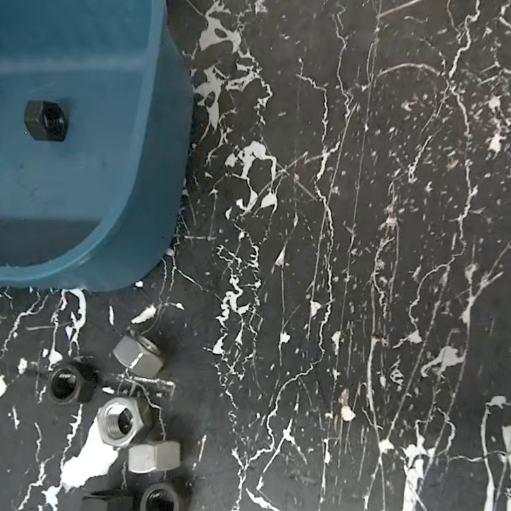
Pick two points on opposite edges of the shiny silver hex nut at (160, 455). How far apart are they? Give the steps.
Actual span ≈ 2.5 cm
Edges: (128, 459), (180, 453)
Span in pixels = √((180 − 128)² + (459 − 453)²) = 52 px
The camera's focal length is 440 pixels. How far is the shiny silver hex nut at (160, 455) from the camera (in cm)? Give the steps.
Distance from the camera = focal length × actual span ÷ span in pixels = 440 × 2.5 ÷ 52 = 21.2 cm
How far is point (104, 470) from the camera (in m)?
0.234
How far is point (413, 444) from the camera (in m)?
0.211
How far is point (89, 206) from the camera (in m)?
0.263
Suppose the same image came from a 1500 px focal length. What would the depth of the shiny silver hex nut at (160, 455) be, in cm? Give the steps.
Distance from the camera = focal length × actual span ÷ span in pixels = 1500 × 2.5 ÷ 52 = 72.1 cm
